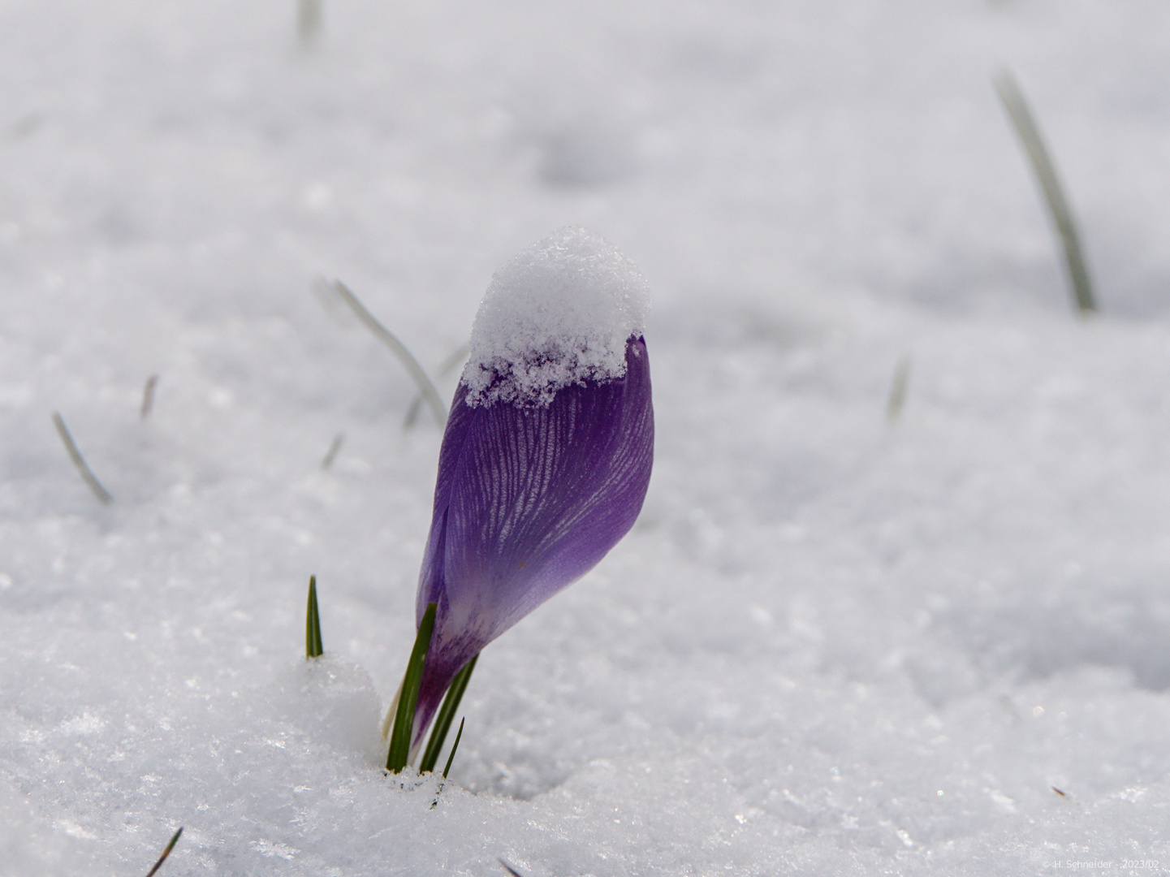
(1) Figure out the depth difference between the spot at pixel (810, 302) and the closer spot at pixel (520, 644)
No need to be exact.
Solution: 61 mm
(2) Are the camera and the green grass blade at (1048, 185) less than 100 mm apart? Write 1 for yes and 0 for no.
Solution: 0
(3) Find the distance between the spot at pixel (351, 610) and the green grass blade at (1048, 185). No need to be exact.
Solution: 115 mm
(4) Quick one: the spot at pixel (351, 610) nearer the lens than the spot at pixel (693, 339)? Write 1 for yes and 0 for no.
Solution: 1
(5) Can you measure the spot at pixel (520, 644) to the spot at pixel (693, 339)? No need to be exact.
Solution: 66 mm
